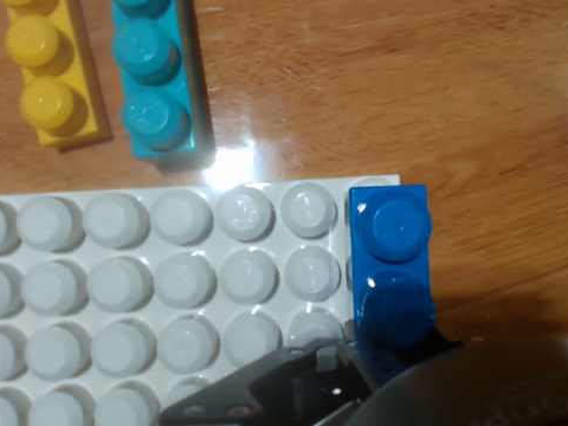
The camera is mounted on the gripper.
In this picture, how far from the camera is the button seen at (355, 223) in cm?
I don't see a button.
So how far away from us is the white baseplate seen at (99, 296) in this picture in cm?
The camera sees the white baseplate seen at (99, 296) at a depth of 26.6 cm.
